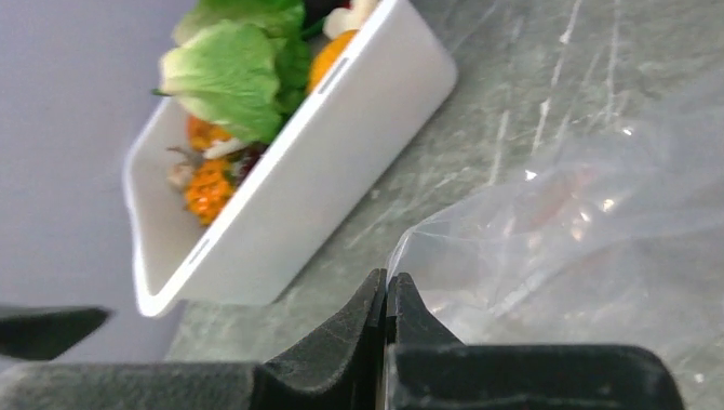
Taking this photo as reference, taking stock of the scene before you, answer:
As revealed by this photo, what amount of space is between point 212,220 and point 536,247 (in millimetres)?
407

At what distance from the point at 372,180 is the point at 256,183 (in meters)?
0.14

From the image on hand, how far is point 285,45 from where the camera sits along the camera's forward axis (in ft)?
1.54

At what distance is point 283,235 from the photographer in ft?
1.65

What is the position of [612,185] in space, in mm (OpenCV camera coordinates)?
(196, -15, 349)

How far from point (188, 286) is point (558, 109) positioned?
0.39m

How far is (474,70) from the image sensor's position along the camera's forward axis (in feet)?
1.62

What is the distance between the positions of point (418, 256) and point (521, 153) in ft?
0.45

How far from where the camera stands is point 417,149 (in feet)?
1.68

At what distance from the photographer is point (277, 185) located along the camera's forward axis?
17.55 inches

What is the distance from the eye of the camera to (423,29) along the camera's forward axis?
1.426ft

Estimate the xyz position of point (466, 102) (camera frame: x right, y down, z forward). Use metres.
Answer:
(0.110, -0.107, 0.488)

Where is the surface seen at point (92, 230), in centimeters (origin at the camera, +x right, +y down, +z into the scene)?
(-36.7, 3.6, 67.5)

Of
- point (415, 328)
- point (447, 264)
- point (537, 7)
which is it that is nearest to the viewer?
point (415, 328)

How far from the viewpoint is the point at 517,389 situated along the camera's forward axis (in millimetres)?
31

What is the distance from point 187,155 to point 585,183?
55.6 cm

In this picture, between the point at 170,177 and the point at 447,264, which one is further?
the point at 170,177

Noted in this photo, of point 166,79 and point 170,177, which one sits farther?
point 170,177

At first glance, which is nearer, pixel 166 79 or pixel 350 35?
pixel 350 35

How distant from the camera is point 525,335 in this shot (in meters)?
0.36

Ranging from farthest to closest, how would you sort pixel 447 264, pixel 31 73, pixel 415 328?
1. pixel 31 73
2. pixel 447 264
3. pixel 415 328

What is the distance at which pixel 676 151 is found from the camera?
32.7 cm

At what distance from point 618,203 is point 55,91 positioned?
0.67 meters
